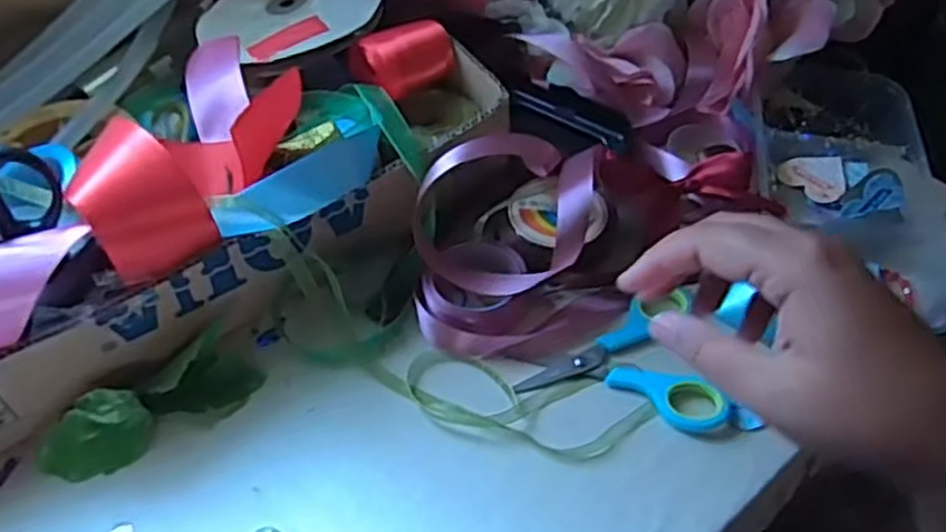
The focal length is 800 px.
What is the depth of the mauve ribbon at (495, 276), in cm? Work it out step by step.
Endpoints: (521, 133), (523, 362)
True size ≈ 12.5 cm
Size in the image = √((523 - 521)² + (362 - 133)²) = 229 px
Depth = focal length × true size / size in the image = 800 × 12.5 / 229 = 43.7 cm
